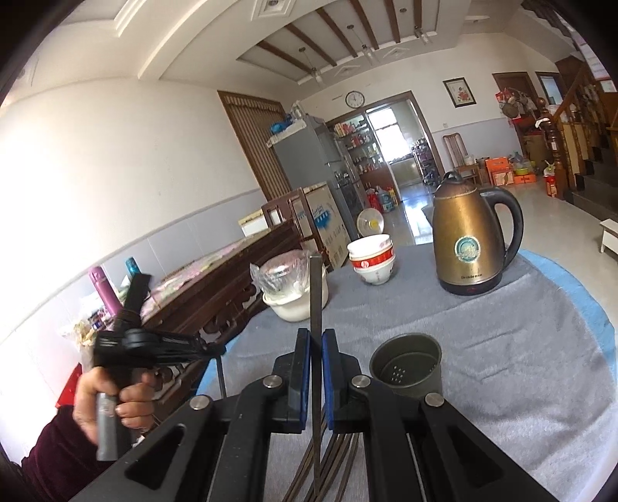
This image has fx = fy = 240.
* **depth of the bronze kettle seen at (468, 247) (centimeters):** 36.0
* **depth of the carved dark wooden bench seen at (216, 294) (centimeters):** 66.0
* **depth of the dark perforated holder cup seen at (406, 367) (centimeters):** 24.6
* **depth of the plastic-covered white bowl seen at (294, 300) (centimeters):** 55.4
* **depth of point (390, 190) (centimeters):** 413.6
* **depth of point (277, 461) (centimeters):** 24.3
